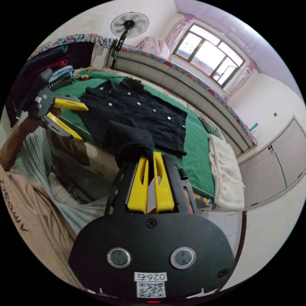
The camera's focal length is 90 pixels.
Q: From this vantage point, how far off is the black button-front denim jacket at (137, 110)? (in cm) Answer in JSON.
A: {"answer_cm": 53.2}
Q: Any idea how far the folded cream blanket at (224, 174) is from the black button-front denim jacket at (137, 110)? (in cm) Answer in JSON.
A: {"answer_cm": 77.9}
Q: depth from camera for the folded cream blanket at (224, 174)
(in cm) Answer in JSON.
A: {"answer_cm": 53.8}
